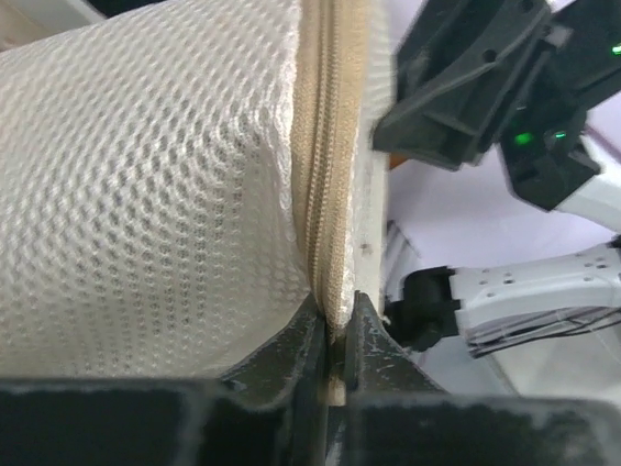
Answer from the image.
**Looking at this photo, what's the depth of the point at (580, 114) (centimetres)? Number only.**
33.3

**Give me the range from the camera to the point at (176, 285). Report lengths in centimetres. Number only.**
13.3

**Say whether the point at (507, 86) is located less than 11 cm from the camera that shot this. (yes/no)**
no

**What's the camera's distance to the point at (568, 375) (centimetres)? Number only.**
103.8

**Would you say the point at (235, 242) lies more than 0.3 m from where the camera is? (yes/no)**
no

